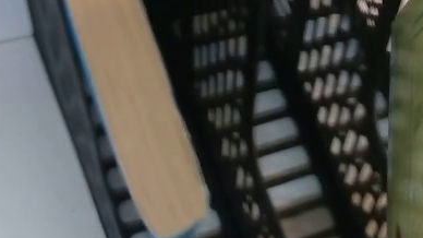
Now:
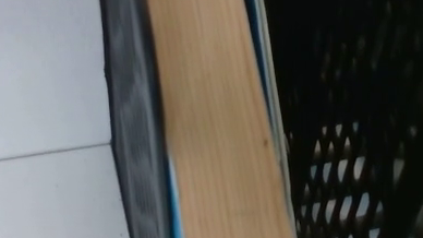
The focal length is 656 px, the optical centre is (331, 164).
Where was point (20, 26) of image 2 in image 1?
out of view
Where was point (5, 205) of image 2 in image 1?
out of view
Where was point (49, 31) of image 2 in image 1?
out of view
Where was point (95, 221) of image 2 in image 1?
[19, 108]
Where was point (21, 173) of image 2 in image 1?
out of view
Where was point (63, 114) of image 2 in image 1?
out of view
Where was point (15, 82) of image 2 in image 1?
out of view
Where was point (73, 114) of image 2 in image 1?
out of view
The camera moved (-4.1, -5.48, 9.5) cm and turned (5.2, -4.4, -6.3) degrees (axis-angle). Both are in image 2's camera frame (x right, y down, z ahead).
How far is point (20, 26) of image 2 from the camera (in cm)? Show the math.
In image 1: out of view, so can't triangulate
Depth ≈ 34.6 cm
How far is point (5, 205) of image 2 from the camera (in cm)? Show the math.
In image 1: out of view, so can't triangulate
Depth ≈ 40.2 cm
